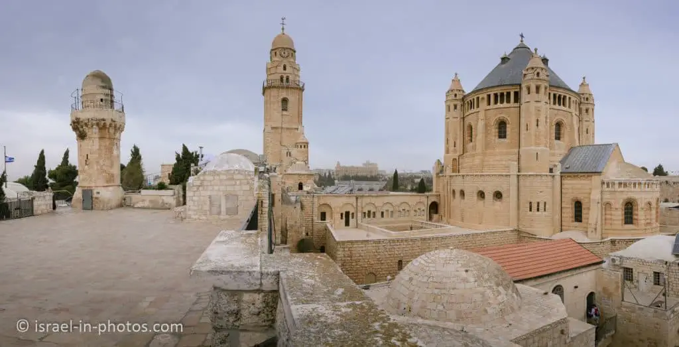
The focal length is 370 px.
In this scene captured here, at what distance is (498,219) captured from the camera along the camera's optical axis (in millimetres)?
25781

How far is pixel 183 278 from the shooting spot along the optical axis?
17.7 feet

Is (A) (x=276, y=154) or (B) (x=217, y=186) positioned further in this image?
(A) (x=276, y=154)

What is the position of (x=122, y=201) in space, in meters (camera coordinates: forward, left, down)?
(19.09, 11.31, 1.45)

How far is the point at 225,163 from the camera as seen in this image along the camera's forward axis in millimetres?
12891

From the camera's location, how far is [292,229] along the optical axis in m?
24.7

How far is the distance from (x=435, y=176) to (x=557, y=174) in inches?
413

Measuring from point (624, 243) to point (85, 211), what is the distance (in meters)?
28.2

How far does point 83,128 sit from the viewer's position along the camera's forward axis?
1823 centimetres

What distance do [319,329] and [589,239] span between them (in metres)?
26.4

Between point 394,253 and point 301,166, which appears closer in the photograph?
point 394,253

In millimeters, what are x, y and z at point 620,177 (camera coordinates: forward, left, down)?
(23281, -17876, 253)

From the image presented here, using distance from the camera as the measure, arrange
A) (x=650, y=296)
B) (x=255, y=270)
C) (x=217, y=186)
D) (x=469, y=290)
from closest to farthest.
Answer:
(x=255, y=270) → (x=469, y=290) → (x=217, y=186) → (x=650, y=296)

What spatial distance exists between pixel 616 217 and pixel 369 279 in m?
16.1

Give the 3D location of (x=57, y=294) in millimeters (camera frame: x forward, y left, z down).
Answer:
(4477, 3445, 1474)

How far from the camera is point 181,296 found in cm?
464

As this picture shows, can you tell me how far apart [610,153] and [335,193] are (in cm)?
1953

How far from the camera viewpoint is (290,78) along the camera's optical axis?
133 ft

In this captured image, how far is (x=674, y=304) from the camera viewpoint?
50.4 ft

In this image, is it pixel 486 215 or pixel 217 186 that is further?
pixel 486 215

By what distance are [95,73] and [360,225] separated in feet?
68.7

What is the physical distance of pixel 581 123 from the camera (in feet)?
102

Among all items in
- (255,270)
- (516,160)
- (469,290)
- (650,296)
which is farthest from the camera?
(516,160)
